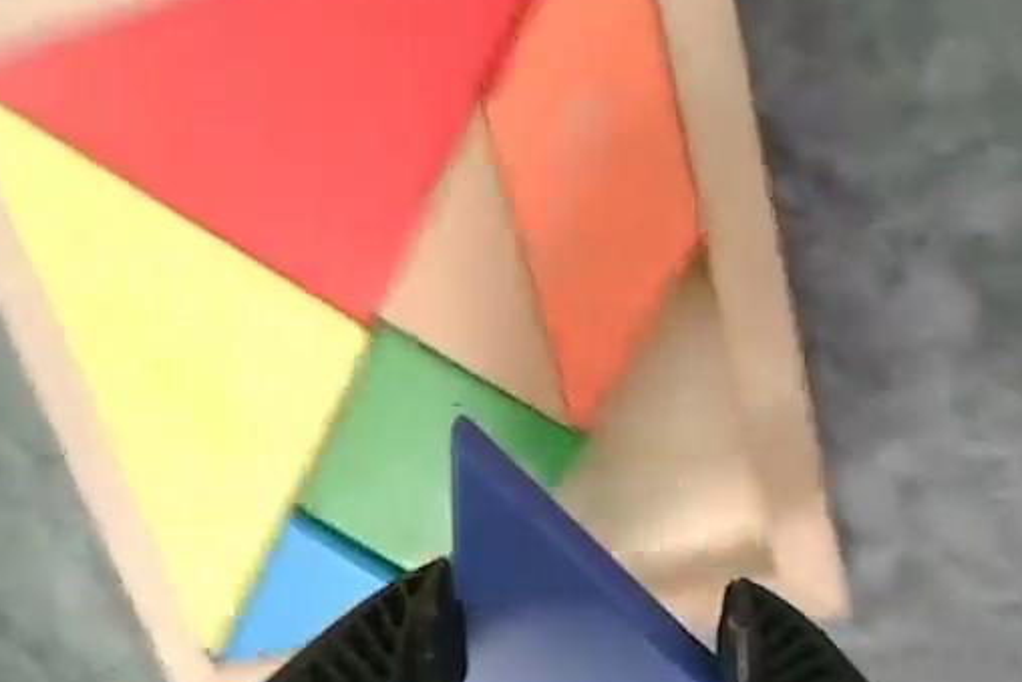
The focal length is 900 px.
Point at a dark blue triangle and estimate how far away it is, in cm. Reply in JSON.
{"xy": [558, 676], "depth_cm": 12.2}
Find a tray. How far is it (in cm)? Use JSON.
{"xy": [765, 355], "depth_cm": 13.3}
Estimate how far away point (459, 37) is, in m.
0.123
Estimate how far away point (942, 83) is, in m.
0.125
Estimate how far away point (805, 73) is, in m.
0.128
